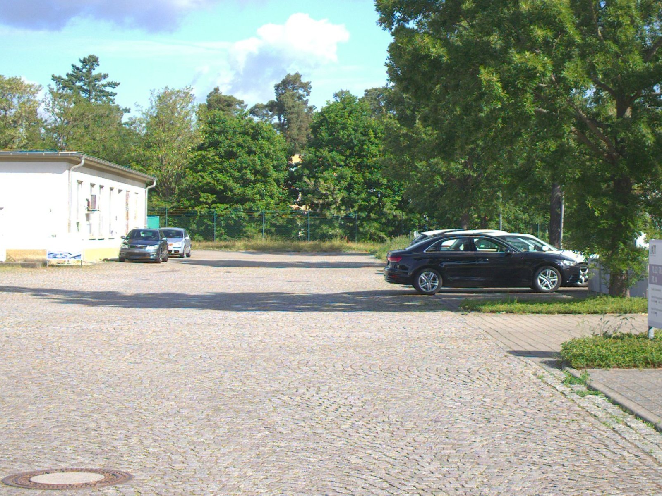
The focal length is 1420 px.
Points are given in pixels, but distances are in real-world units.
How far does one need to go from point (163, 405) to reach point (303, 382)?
2245mm

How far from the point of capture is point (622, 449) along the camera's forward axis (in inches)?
399

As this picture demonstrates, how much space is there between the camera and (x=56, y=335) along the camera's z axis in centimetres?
2029

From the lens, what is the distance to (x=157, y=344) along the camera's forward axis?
1883 cm

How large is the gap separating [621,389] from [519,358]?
354 cm

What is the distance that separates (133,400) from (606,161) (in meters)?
15.7

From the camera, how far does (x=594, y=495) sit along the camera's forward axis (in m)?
8.28

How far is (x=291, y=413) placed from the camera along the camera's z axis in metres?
11.9

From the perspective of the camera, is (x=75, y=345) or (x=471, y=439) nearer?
(x=471, y=439)

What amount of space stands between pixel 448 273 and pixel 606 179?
8046 millimetres

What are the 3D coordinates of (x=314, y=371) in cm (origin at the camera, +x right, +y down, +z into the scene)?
(-18, 133, 1540)

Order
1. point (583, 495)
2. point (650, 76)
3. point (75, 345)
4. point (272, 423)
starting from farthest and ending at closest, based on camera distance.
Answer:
point (650, 76), point (75, 345), point (272, 423), point (583, 495)

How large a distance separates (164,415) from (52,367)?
14.2ft

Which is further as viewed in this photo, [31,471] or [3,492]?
[31,471]

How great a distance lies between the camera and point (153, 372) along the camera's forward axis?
50.1 feet

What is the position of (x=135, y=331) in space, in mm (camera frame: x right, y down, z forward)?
(-2916, 1236, 21177)

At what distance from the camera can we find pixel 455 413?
11922 millimetres

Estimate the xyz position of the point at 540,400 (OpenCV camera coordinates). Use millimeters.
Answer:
(1893, 1376, 12832)

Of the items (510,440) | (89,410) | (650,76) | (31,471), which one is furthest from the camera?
(650,76)

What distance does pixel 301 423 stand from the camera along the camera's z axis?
1131 centimetres

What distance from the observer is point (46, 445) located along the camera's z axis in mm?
10305

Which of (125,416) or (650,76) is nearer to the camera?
(125,416)

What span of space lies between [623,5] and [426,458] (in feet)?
52.1
